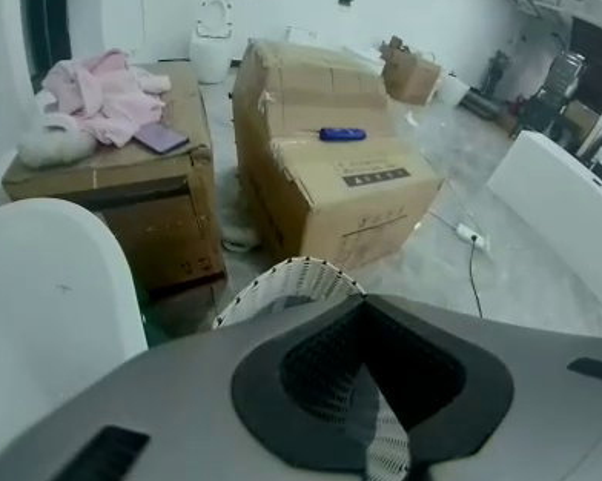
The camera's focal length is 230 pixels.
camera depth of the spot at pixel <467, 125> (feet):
8.3
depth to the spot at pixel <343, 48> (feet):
7.7
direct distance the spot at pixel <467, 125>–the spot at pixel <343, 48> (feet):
7.1
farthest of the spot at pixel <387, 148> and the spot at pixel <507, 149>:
spot at pixel <507, 149>
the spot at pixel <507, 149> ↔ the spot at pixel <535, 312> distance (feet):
8.8
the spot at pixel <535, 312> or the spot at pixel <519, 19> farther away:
spot at pixel <519, 19>
